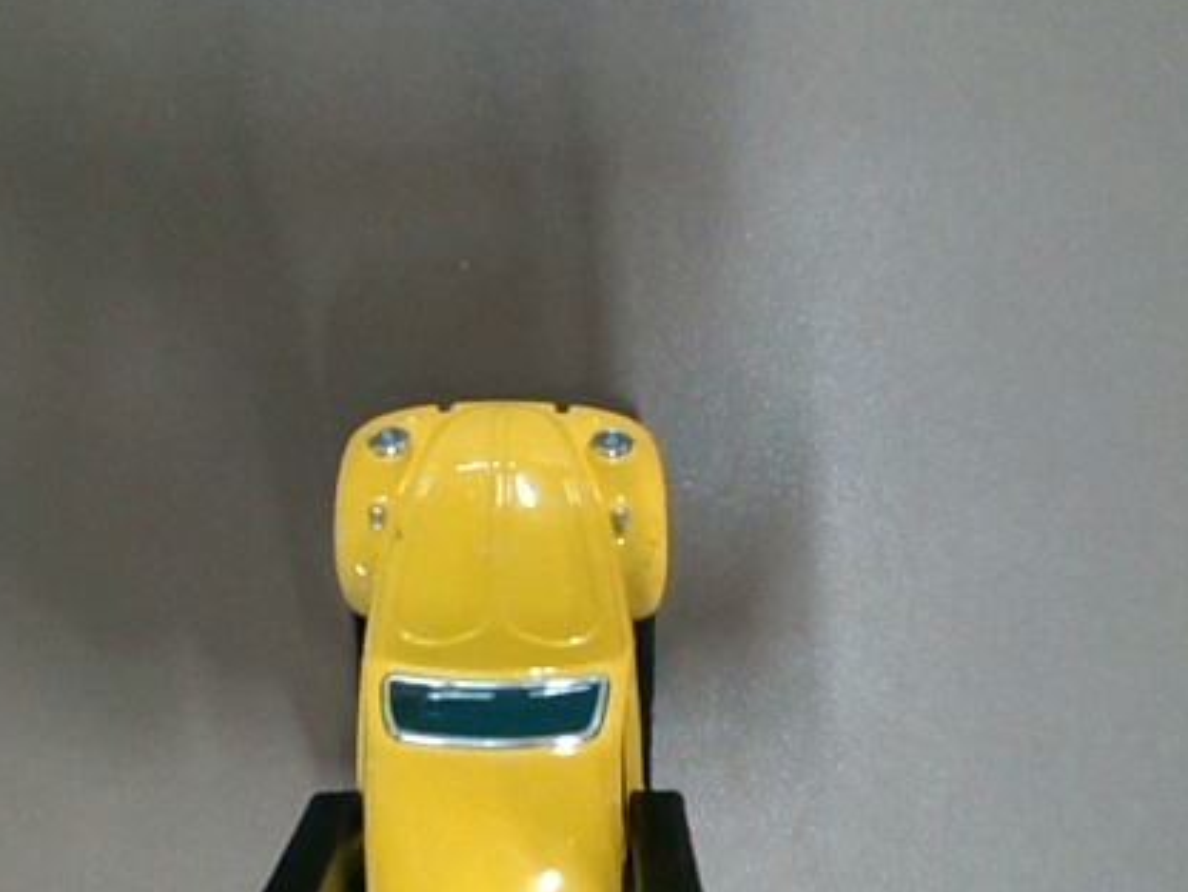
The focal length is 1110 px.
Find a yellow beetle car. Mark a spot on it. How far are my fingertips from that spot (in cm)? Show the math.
Where the fingertips would meet: pixel (498, 844), depth ≈ 16.4 cm
Yellow beetle car: pixel (497, 522), depth ≈ 14.0 cm
Ahead = object depth - fingertip depth = 14.0 - 16.4 = -2.4 cm
Right of the fingertips ≈ 0.1 cm
Down from the fingertips ≈ -5.0 cm
Straight-line distance = √(ahead² + right² + down²) = √((-2.4)² + 0.1² + (-5.0)²) = 5.5 cm
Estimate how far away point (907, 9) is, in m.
0.156
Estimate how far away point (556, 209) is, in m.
0.159
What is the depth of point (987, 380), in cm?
16.4
